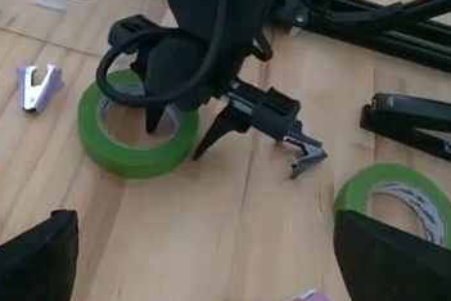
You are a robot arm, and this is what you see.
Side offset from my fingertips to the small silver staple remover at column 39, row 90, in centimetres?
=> left: 14.8
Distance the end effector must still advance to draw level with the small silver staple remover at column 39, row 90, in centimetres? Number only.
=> 32.6
